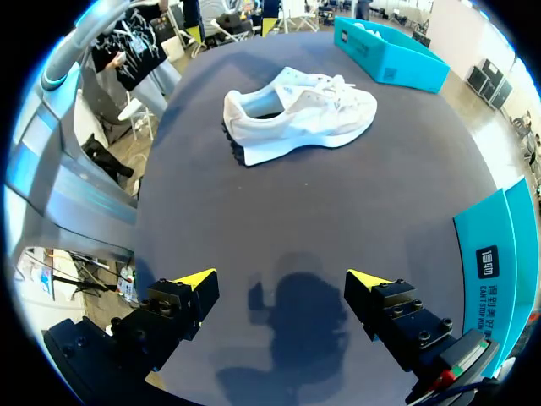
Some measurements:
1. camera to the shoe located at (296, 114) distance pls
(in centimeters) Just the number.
22.5
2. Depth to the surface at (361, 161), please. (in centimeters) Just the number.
28.3
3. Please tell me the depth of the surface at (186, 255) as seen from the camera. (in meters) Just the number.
0.257
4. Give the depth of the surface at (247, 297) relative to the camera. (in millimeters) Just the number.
229
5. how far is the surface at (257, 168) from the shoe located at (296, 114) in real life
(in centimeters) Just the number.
11.4
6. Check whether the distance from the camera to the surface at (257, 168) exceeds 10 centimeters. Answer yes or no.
yes
